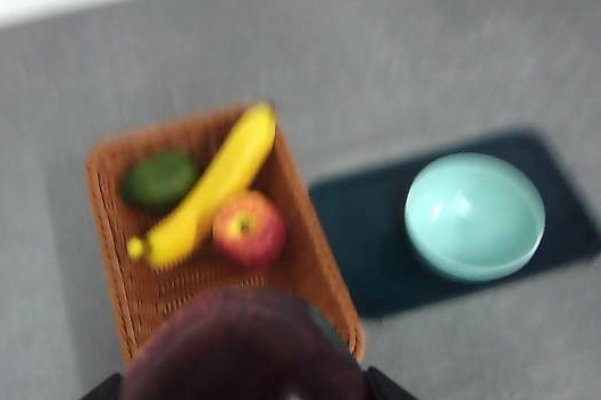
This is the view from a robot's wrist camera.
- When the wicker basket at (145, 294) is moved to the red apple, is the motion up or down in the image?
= up
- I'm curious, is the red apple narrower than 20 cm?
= Yes
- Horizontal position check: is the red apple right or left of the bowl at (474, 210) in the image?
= left
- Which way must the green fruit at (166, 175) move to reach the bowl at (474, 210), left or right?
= right
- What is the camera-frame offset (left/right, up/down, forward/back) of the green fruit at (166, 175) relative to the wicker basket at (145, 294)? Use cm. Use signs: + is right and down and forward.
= [1.8, -11.5, 1.1]
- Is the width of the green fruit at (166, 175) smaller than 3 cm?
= No
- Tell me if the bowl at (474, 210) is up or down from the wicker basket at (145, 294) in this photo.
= up
